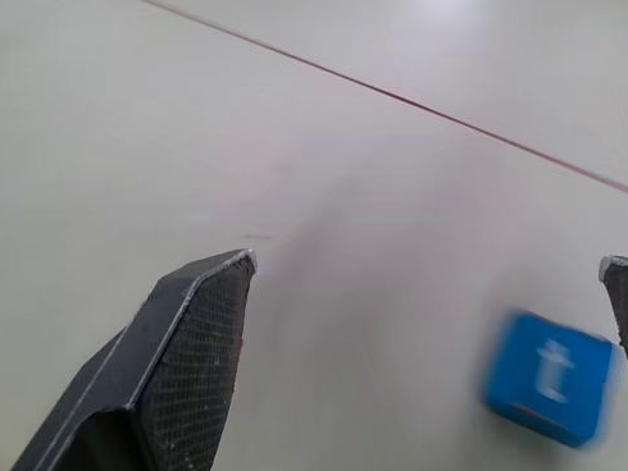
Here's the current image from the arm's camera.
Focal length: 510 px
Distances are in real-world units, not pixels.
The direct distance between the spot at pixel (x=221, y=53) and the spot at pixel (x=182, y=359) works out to 0.191 m.
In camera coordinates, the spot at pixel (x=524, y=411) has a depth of 0.116 m.
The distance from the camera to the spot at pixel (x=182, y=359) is 0.069 m.
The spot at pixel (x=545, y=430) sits 0.116 m from the camera.
